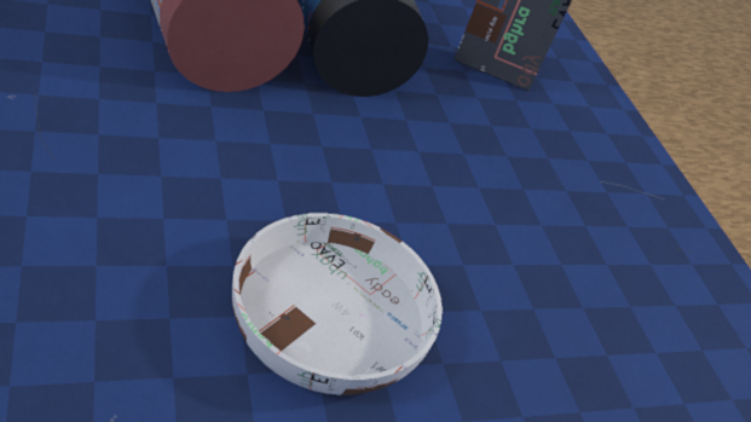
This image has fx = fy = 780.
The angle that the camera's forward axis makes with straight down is 48°.
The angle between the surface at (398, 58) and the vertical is 0°.
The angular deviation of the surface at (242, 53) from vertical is 0°.
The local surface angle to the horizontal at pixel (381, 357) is 0°.
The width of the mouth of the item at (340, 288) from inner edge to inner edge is 6.4 cm.
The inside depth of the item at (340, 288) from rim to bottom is 1.1 cm.
